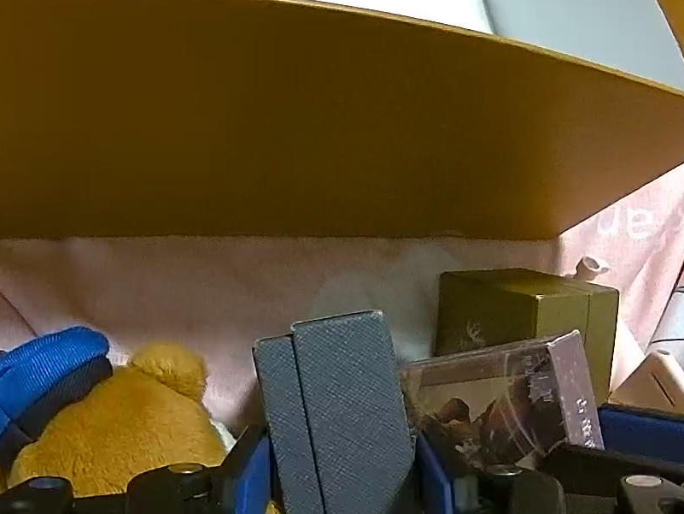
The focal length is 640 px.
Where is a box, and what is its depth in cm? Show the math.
Location: (485, 305)
Opposite edges: (439, 307), (613, 347)
Apparent size = √((613 - 439)² + (347 - 307)²) = 179 px
Physical size ≈ 7.0 cm
Depth = focal length × physical size / apparent size = 640 × 7.0 / 179 = 25.0 cm
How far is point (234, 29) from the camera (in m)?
0.121
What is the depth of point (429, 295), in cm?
25.6
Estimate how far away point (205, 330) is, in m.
0.214
